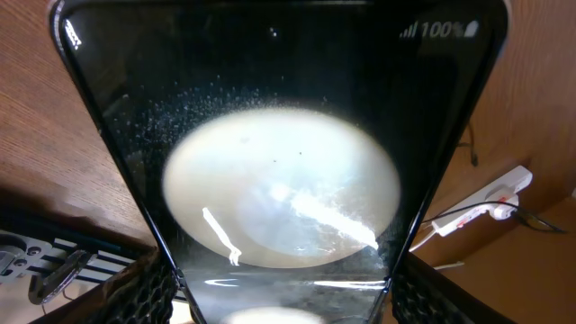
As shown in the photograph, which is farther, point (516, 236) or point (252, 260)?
point (516, 236)

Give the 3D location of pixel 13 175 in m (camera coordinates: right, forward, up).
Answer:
(-0.223, 0.234, -0.010)

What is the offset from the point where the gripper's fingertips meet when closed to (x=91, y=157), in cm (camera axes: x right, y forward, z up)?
(-16.8, 15.2, 3.9)

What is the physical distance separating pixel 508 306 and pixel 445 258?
0.672 ft

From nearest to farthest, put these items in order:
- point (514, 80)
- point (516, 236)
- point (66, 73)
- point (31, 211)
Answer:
1. point (66, 73)
2. point (31, 211)
3. point (514, 80)
4. point (516, 236)

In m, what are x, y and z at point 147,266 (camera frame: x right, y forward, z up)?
(-0.038, 0.078, -0.028)

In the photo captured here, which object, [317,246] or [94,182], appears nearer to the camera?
[317,246]

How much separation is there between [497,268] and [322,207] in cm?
103.0

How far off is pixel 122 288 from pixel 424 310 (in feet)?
0.250

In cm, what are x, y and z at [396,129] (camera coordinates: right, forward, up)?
(2.3, 6.2, 0.7)

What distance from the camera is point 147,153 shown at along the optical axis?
6.6cm

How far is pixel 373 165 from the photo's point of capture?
0.067 metres

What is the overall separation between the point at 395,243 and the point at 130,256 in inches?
13.13

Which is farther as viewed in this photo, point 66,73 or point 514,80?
point 514,80

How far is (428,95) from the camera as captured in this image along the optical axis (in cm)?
5.7

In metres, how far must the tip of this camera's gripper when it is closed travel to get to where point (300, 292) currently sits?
0.012

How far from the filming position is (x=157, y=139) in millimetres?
64

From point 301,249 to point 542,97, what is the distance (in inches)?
20.89

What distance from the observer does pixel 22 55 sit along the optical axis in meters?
0.185

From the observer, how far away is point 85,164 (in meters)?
0.250

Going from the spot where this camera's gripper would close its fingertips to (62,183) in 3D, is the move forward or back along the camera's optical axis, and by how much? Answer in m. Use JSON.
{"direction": "forward", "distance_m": 0.159}

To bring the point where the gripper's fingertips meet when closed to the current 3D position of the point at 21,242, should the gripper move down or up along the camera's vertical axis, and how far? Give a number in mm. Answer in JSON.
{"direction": "down", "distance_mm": 34}

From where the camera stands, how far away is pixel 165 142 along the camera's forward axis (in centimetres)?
6.4

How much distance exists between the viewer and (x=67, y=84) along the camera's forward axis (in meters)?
0.205

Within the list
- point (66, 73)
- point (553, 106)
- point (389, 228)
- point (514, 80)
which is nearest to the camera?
point (389, 228)

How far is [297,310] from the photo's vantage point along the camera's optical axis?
107 millimetres

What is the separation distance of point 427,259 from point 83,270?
0.754 m
